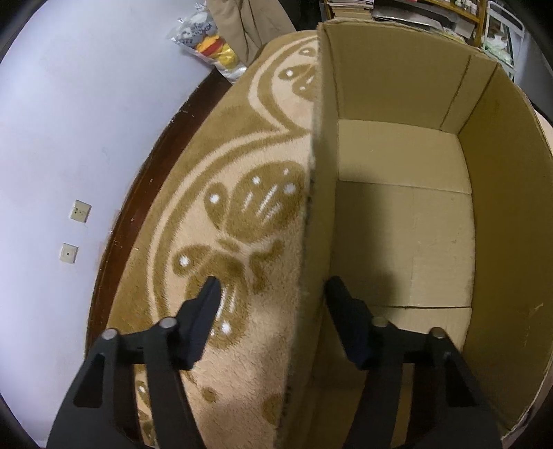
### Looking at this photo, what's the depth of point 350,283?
approx. 0.148m

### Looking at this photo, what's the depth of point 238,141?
approx. 0.239m

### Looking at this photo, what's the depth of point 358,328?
approx. 0.073m

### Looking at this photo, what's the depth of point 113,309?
approx. 0.235m

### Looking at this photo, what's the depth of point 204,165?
approx. 0.244m

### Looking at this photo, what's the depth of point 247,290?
approx. 0.182m

